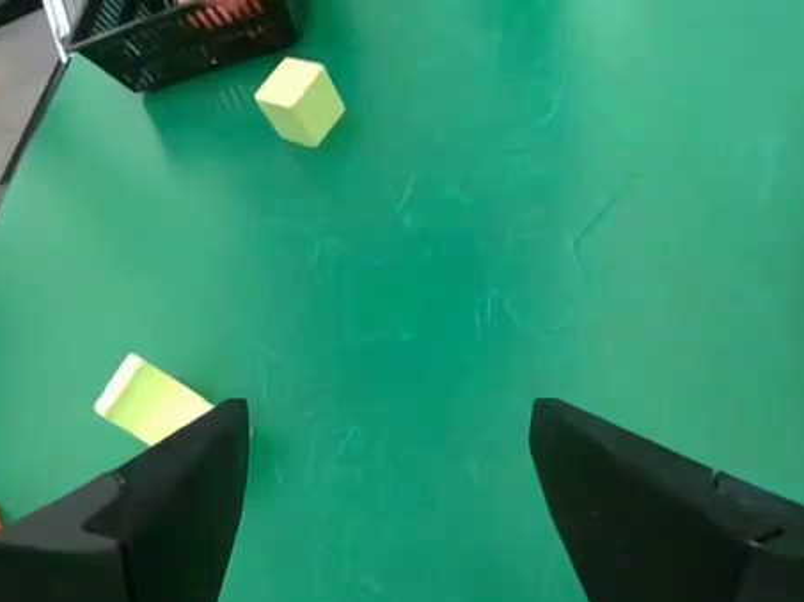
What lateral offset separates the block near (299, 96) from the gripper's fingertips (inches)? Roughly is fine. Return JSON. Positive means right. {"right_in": -1}
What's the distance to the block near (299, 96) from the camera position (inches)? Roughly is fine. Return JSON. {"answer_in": 11}
